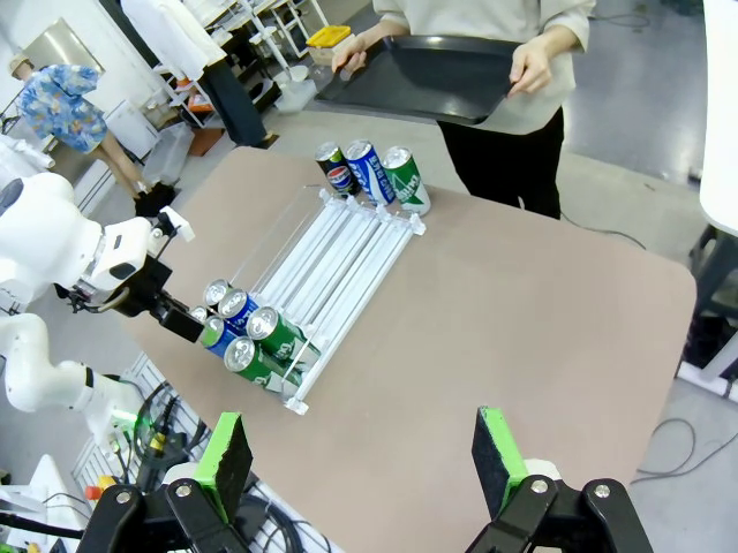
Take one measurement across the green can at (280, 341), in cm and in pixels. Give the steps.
Actual size ≈ 5.3 cm
Opposite edges: (271, 354), (294, 324)
Size in pixels = √((294 − 271)² + (354 − 324)²) = 38 px
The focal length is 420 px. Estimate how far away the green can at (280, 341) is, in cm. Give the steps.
Distance from the camera = focal length × actual size ÷ size in pixels = 420 × 5.3 ÷ 38 = 58.6 cm
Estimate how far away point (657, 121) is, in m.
1.691
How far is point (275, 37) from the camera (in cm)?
325.2
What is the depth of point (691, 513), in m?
0.915
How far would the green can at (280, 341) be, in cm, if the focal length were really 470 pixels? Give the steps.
Distance from the camera = focal length × actual size ÷ size in pixels = 470 × 5.3 ÷ 38 = 65.6 cm
